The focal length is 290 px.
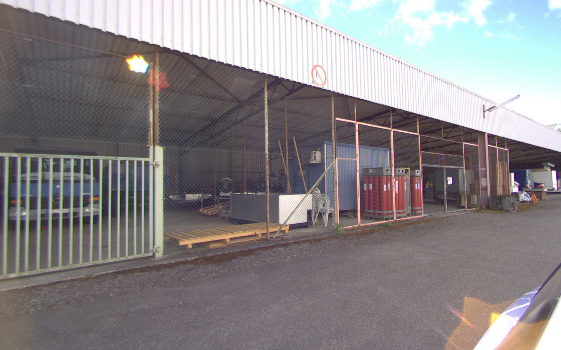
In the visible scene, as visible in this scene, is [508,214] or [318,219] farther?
[508,214]

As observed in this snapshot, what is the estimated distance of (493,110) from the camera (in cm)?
1559

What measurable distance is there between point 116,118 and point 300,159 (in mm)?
9356

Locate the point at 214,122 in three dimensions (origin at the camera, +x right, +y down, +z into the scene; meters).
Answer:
(-3.31, -2.49, 15.31)

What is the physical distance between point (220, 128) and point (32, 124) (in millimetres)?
8326

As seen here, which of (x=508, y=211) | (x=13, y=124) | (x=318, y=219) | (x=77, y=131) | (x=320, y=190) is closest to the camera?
(x=318, y=219)

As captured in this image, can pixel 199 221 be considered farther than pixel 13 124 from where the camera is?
No

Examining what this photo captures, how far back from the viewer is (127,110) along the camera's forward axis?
44.1ft

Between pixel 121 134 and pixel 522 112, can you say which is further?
pixel 522 112

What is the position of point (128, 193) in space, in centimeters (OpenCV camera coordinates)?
(-259, 37, 506)

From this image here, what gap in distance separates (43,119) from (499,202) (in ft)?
73.3

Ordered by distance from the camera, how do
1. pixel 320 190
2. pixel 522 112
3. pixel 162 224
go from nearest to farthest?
pixel 162 224
pixel 320 190
pixel 522 112

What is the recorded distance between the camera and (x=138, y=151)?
18.3 meters

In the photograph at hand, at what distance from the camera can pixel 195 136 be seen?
57.4 feet

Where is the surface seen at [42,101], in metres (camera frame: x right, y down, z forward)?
(-9.46, -2.73, 11.70)

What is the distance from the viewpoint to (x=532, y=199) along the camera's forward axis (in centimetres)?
1869

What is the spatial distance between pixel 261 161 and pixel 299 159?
1371 centimetres

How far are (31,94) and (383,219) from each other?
1378 centimetres

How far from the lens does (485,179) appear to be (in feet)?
49.6

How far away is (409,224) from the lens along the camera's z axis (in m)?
9.49

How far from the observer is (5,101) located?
11.6 metres

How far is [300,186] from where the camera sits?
38.9 feet

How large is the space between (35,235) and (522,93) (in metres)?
19.7
